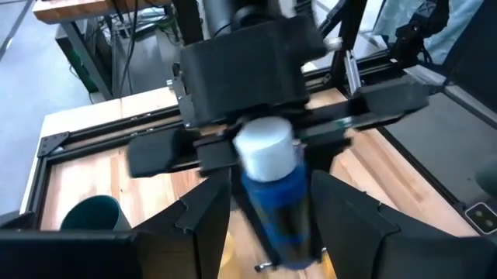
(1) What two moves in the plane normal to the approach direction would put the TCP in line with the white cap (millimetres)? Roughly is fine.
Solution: 4mm to the left and 17mm up
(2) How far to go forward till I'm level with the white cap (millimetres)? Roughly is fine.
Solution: approx. 9mm
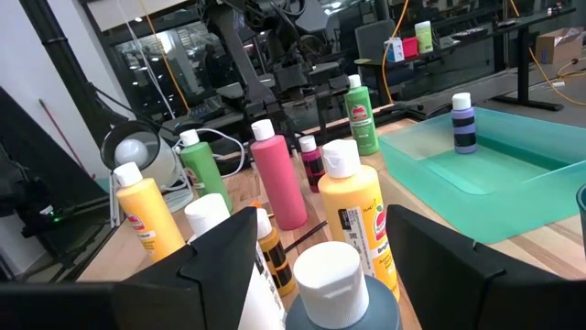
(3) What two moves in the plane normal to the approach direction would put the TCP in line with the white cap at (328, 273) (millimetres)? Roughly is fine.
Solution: 1mm to the right and 30mm down
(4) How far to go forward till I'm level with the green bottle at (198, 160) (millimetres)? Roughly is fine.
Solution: approx. 376mm
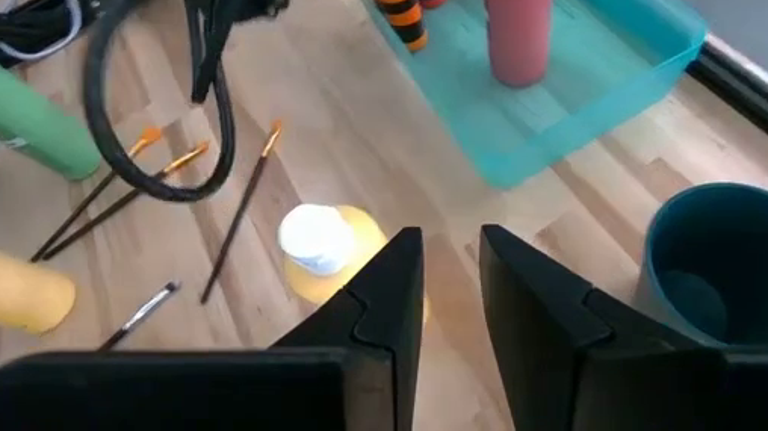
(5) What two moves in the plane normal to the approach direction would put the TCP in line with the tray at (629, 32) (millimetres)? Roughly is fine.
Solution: 171mm to the right and 11mm up
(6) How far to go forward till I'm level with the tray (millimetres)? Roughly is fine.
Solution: approx. 325mm
